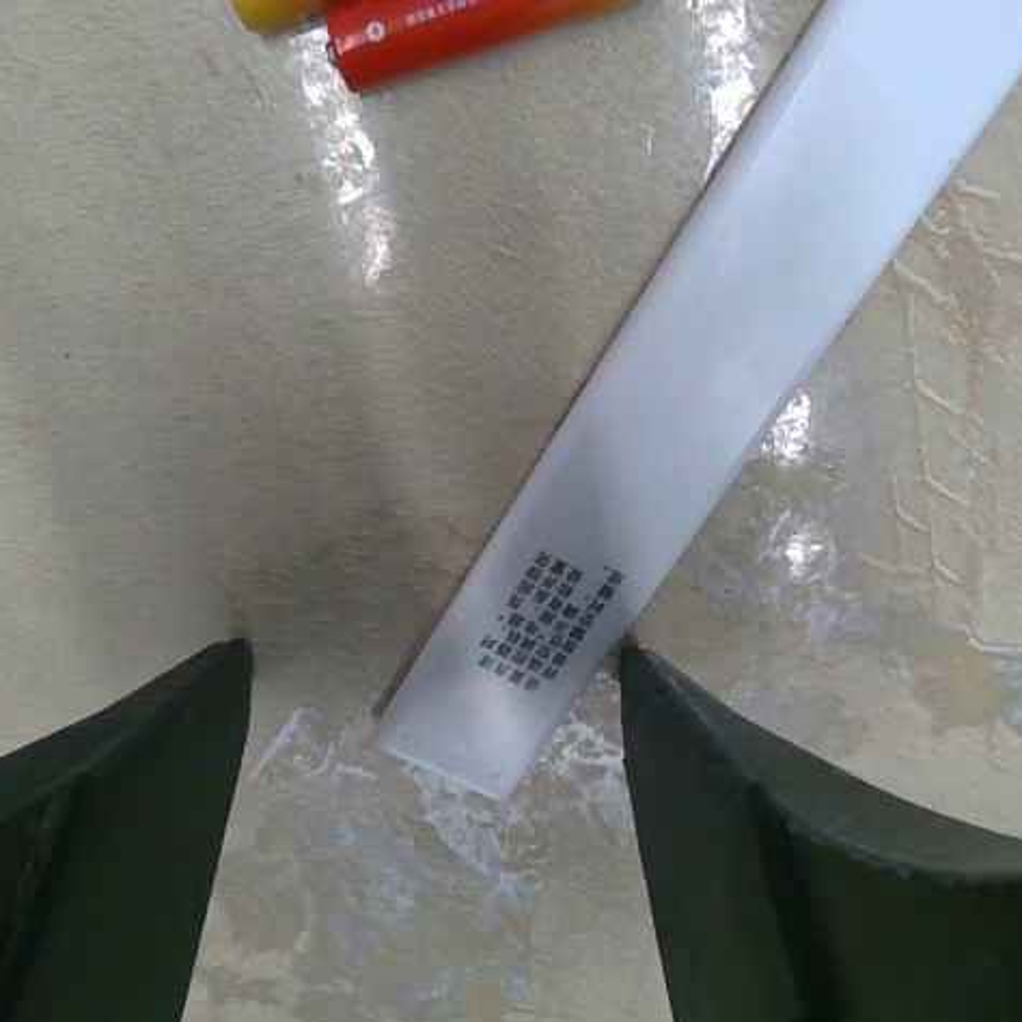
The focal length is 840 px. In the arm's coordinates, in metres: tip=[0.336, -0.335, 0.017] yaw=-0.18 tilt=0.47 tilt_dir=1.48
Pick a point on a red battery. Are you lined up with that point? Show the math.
Red battery: at (382, 42)
Going straight down, the gripper lands at: (434, 658)
Gap right in the image: about -0.005 m
Gap up in the image: about 0.096 m
Image right, in the arm's axes = (cos(yaw), sin(yaw)) = (cos(-0.18), sin(-0.18)) = (0.984, -0.179)
Image up, in the arm's axes = (-sin(yaw), cos(yaw)) = (0.179, 0.984)
Move = gap right * image right + gap up * image up = -0.005 * (0.984, -0.179) + 0.096 * (0.179, 0.984) = (0.012, 0.095) m
Target = tip + move = (0.336, -0.335) + (0.012, 0.095) = (0.348, -0.240) m
Length of the move = sqrt(0.012^2 + 0.095^2) = 0.096 m
Lined up (within 0.02 m)? 0.096 >= 0.02, so no
